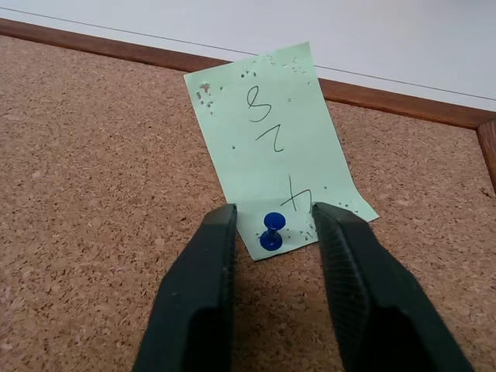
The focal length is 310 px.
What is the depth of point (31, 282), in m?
0.096
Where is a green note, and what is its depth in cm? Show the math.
Position in the image: (267, 127)
Endpoints: (245, 59), (315, 241)
Span in pixels = √((315 − 245)² + (241 − 59)²) = 195 px
Actual span ≈ 7.5 cm
Distance from the camera = focal length × actual span ÷ span in pixels = 310 × 7.5 ÷ 195 = 11.9 cm
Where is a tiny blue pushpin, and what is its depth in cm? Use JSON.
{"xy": [274, 221], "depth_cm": 9.9}
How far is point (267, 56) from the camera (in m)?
0.120
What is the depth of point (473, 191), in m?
0.125
